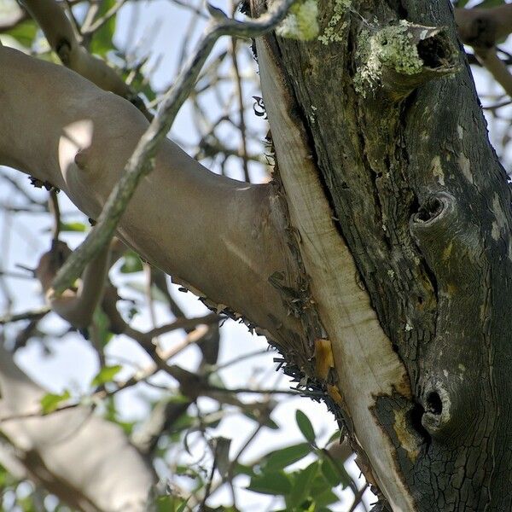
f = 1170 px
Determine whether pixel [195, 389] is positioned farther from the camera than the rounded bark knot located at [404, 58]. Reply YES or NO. YES.
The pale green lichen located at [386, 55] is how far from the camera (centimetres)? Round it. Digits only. 99
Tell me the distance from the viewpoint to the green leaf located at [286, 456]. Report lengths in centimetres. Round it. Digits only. 160
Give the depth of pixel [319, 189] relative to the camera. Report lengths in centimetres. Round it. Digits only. 109
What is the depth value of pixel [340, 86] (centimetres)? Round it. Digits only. 106
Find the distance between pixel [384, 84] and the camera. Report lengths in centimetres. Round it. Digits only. 102
